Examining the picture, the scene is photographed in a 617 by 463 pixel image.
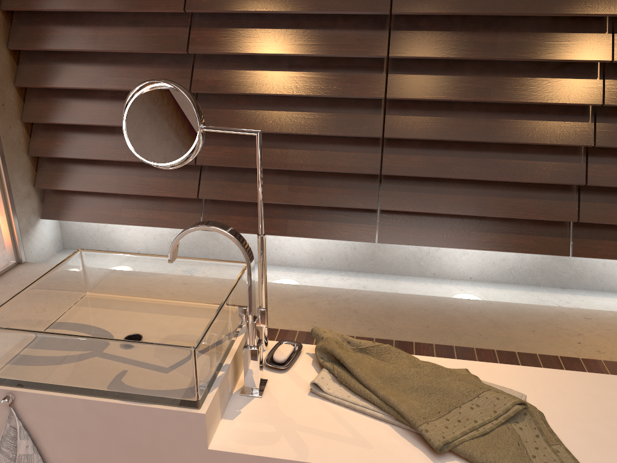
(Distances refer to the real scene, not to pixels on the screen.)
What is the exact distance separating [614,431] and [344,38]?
2045mm

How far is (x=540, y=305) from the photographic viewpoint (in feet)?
8.68

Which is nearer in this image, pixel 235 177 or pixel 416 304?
pixel 416 304

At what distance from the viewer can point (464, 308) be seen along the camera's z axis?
2.60 meters

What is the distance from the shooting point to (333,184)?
2.83 metres

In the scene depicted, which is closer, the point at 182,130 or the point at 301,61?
the point at 182,130

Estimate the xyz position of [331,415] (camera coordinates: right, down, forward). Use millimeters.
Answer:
(43, 352, 1023)

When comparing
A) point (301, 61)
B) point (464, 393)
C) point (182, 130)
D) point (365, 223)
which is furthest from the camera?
point (365, 223)

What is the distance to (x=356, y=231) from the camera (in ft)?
9.42

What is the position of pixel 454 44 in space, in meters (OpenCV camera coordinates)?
(0.67, -0.86, 2.46)

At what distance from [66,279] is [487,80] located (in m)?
2.08

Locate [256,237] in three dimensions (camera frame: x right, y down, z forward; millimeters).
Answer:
(-308, 37, 3153)

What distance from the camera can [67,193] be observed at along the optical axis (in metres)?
3.13

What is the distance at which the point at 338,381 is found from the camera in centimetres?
110

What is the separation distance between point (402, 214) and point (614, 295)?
1.23 metres

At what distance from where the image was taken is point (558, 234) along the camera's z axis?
273cm

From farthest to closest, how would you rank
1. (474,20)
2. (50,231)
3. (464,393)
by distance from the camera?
(50,231) > (474,20) > (464,393)

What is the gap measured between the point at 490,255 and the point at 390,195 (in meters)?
0.69

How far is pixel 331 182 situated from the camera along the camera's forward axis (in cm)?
283

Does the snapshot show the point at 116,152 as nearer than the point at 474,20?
No

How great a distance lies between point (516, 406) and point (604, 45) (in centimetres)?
202

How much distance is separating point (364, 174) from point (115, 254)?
1789mm

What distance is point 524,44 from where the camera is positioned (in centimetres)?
242
